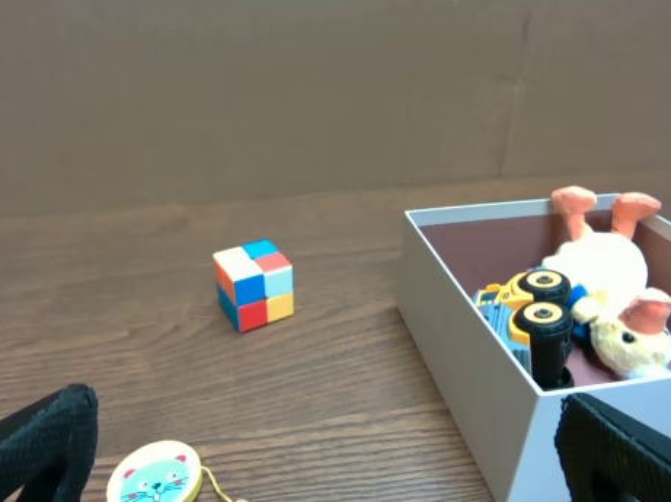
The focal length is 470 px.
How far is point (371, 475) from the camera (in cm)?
27.1
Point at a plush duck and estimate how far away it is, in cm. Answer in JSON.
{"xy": [622, 307], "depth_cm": 33.3}
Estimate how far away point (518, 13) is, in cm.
56.6
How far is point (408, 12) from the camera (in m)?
0.541
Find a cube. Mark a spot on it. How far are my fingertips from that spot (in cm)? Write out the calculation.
Where the fingertips would meet: pixel (325, 409), depth ≈ 9.5 cm
Cube: pixel (252, 267), depth ≈ 37.1 cm
Ahead = object depth - fingertip depth = 37.1 - 9.5 = 27.6 cm
Right of the fingertips ≈ -6.0 cm
Down from the fingertips ≈ -1.4 cm
Distance = √(ahead² + right² + down²) = √(27.6² + (-6.0)² + (-1.4)²) = 28.3 cm
